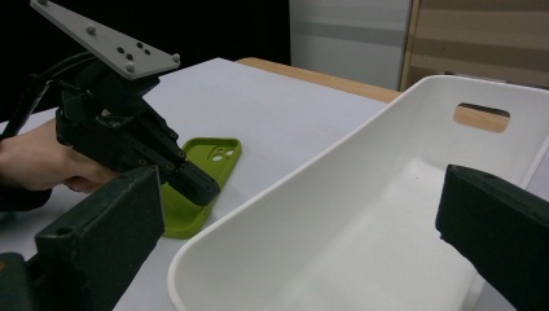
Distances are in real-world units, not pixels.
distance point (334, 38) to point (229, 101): 52.2 inches.
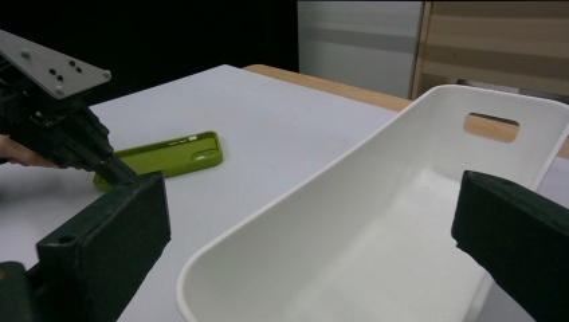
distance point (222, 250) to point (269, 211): 1.2 inches.
